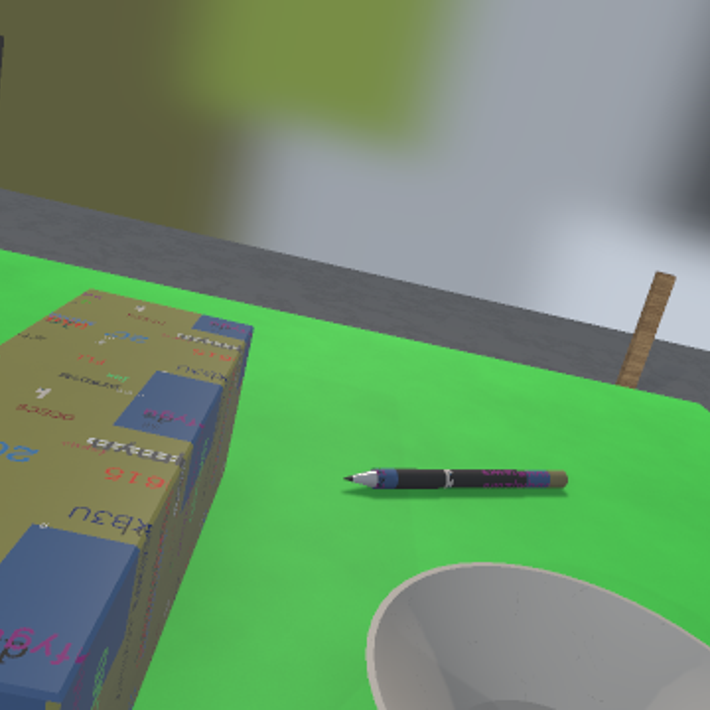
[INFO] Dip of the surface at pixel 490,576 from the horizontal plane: 56 deg
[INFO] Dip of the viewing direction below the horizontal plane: 17 deg
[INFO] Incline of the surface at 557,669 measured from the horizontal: 45 deg
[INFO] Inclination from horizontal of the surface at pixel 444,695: 45 deg
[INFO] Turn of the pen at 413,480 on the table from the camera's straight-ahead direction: 61 deg
